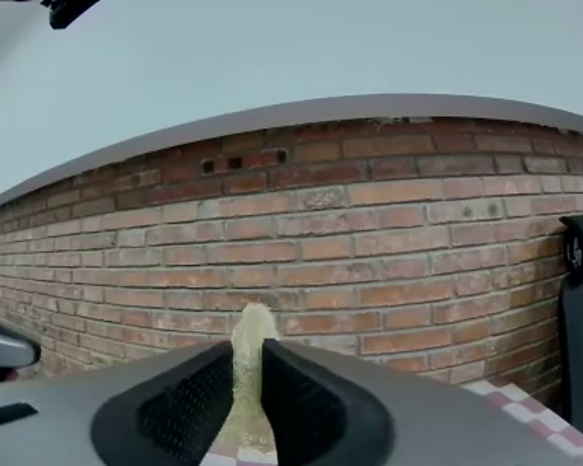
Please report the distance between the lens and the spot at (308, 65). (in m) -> About 0.423 m.
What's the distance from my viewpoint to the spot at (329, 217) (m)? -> The camera is 0.550 m from the spot at (329, 217).
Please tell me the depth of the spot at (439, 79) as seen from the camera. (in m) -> Maybe 0.405 m.
